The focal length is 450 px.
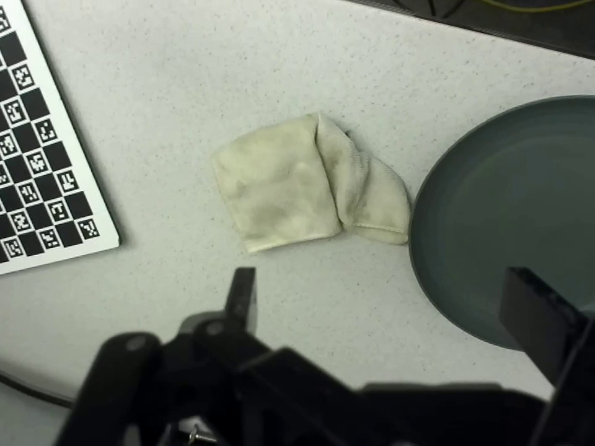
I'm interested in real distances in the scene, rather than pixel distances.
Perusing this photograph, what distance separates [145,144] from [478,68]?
13.75 inches

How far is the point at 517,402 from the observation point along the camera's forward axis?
0.093 meters

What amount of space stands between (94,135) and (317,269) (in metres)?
0.298

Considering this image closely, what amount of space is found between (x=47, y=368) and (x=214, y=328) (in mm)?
703

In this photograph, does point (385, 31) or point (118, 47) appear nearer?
point (385, 31)

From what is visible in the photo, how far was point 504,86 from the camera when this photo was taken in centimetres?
40.7

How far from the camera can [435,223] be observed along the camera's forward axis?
0.459m

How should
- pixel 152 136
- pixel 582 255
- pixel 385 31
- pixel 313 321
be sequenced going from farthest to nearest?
pixel 313 321
pixel 152 136
pixel 582 255
pixel 385 31

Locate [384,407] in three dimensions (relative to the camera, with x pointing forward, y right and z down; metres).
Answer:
(0.089, 0.017, 0.036)

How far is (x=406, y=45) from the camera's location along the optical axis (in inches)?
16.20

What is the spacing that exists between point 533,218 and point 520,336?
0.333 metres

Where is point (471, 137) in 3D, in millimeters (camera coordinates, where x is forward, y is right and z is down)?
(408, 154, -76)

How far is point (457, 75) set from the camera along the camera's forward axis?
0.412 meters

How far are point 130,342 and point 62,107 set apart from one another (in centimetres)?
47.7

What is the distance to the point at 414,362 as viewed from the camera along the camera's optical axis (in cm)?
54.3

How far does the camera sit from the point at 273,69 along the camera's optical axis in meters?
0.447

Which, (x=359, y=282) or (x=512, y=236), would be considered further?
(x=359, y=282)

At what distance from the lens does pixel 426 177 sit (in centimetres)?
42.0

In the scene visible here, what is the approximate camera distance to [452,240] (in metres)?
0.464

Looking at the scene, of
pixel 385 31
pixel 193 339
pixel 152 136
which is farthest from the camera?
pixel 152 136

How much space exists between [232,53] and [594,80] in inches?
12.78

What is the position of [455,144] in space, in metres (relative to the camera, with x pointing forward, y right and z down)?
(0.406, 0.140, -0.070)

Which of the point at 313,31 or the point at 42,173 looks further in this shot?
the point at 42,173
